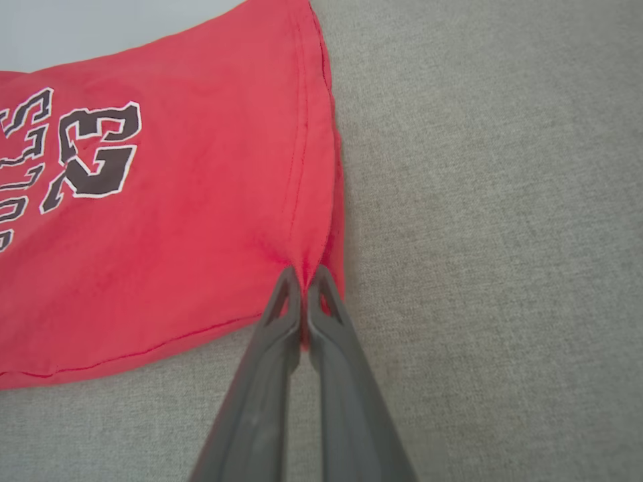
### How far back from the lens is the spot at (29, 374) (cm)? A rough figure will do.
17 cm.

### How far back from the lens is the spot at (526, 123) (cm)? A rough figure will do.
16 cm.

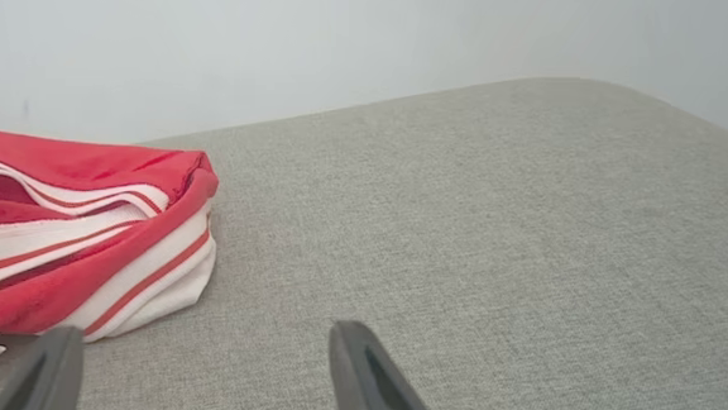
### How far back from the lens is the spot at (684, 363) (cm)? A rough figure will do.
23 cm.

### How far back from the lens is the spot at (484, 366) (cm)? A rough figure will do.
23 cm.

